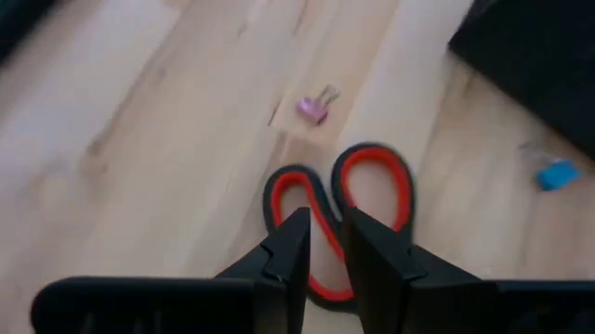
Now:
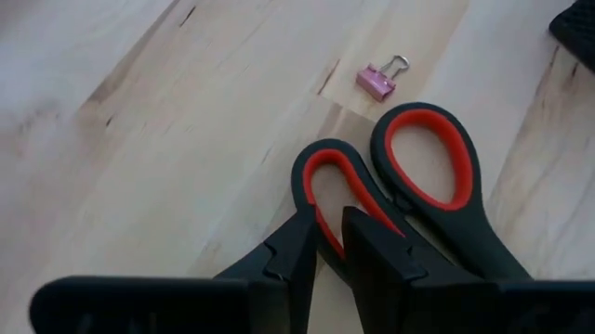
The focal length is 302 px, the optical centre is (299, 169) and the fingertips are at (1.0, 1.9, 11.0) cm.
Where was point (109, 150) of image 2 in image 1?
[107, 192]
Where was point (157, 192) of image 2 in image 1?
[147, 222]
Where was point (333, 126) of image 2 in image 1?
[282, 150]
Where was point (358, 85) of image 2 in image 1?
[299, 114]
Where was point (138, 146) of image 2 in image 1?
[130, 185]
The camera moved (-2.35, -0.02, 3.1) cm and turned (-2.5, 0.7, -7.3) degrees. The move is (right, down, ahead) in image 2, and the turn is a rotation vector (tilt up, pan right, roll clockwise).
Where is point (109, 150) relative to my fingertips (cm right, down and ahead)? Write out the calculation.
In image 1: (107, 192)
Lens distortion: small
Corrected for the turn = (107, 192) rotated by (2.5, -0.7, 7.3) degrees = (101, 154)
Shift in x = 101 - 109 = -8 px, too small to triangulate
Depth by eye ~ 12.8 cm
Right of the camera = (x - centre x) * depth / focal length = (109 - 299) * 12.8 / 302 = -8.1 cm
Down from the camera = (y - centre y) * depth / focal length = (150 - 169) * 12.8 / 302 = -0.8 cm
Offset = (right, down, depth) - fingertips = (-8.1, -0.8, 12.8) - (1.0, 1.9, 11.0) = (-9.1, -2.7, 1.8) cm
Between the fingers? no
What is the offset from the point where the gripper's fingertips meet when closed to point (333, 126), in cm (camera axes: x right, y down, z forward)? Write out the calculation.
In image 1: (282, 150)
Lens distortion: small
Corrected for the turn = (282, 150) rotated by (2.5, -0.7, 7.3) degrees = (282, 134)
Shift in x = 282 - 333 = -51 px
Pixels from centre = 282 - 299 = -17 px
Depth = (focal length * move right - pixels from centre * move ahead) / shift = (302 * (-2.35) - (-17) * 3.1) / (-51) = (-709.7 - (-52.7)) / (-51) = -657 / (-51) = 12.9 cm
Right of the camera = (x - centre x) * depth / focal length = (333 - 299) * 12.9 / 302 = 1.5 cm
Down from the camera = (y - centre y) * depth / focal length = (126 - 169) * 12.9 / 302 = -1.8 cm
Offset = (right, down, depth) - fingertips = (1.5, -1.8, 12.9) - (1.0, 1.9, 11.0) = (0.5, -3.7, 1.9) cm
Between the fingers? no
